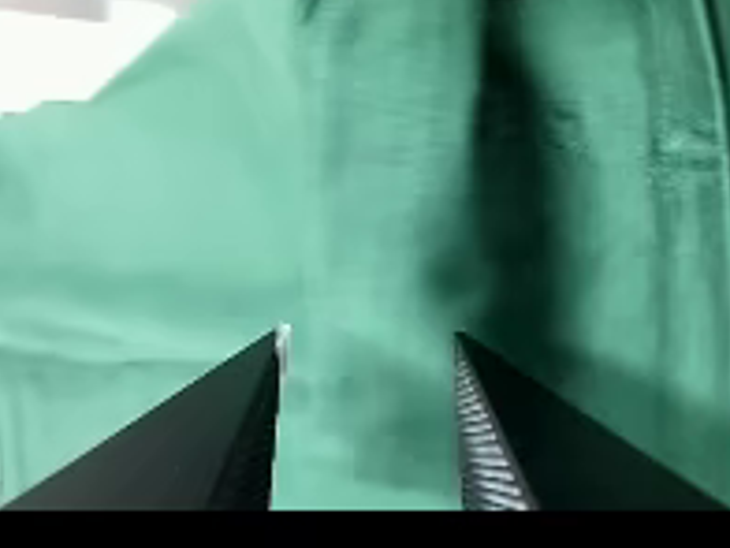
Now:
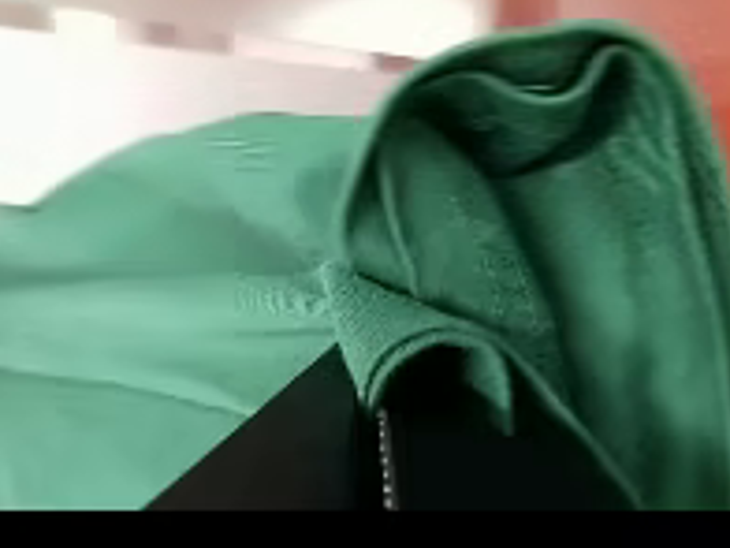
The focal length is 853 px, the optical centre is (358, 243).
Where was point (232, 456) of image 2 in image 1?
on the gripper
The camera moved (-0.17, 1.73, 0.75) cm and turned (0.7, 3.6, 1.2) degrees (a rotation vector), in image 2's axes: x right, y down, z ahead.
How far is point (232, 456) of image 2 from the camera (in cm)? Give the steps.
In image 1: it moves with the camera, so can't triangulate
Estimated depth ≈ 13.5 cm
